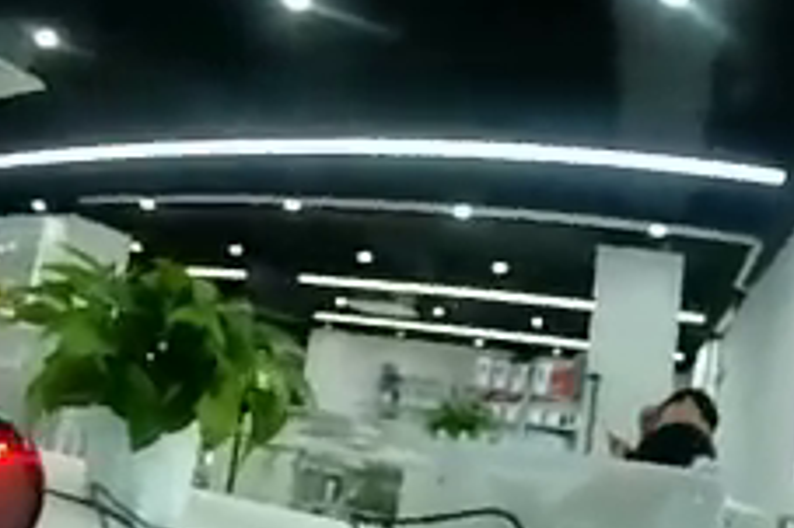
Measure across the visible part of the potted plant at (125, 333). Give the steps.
True size ~ 27.6 cm
Endpoints: (64, 264), (222, 442)
Size in the image = sqrt((222 - 64)**2 + (442 - 264)**2) = 238 px
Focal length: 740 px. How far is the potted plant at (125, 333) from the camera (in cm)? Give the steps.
Distance = focal length * true size / size in the image = 740 * 27.6 / 238 = 85.8 cm
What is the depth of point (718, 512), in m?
1.004
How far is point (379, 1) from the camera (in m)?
3.050
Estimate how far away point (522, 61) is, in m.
3.319
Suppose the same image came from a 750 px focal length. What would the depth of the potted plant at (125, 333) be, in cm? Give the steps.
Distance = focal length * true size / size in the image = 750 * 27.6 / 238 = 87.0 cm
